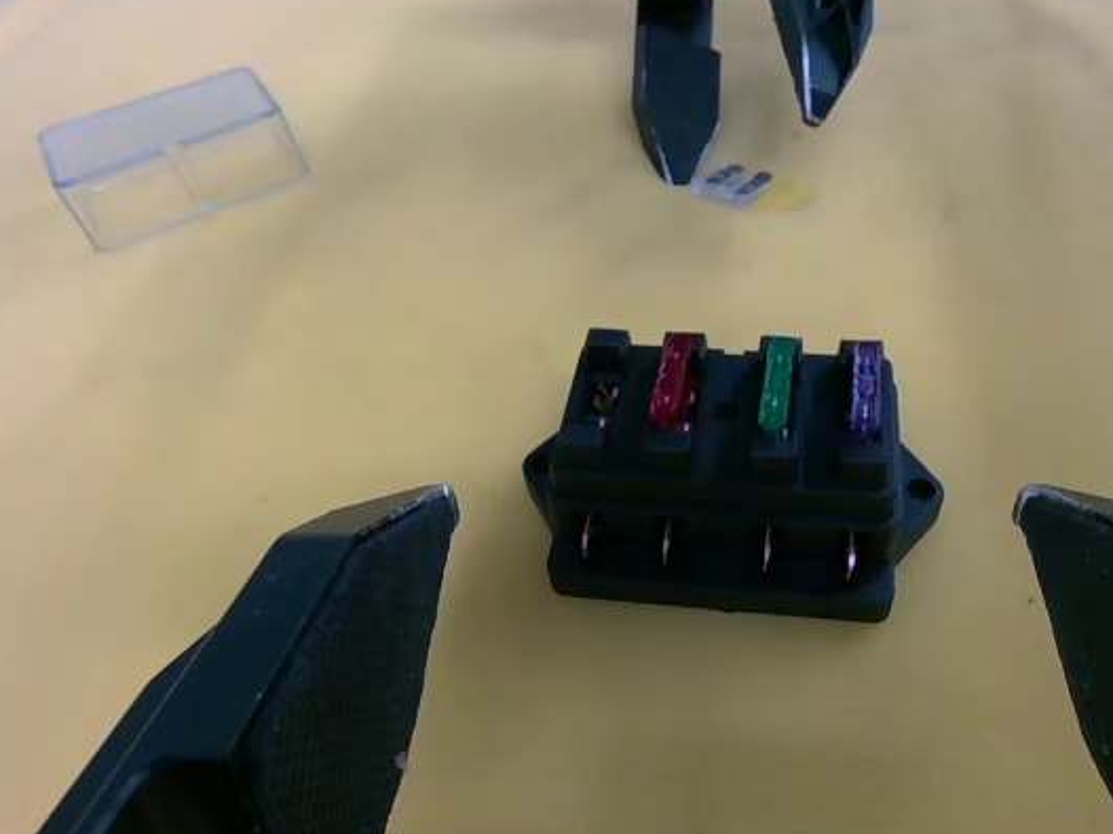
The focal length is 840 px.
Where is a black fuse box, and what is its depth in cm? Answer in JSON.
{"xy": [727, 486], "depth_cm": 13.6}
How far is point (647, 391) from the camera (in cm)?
14.9
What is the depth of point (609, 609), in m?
0.156
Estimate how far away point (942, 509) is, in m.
0.163
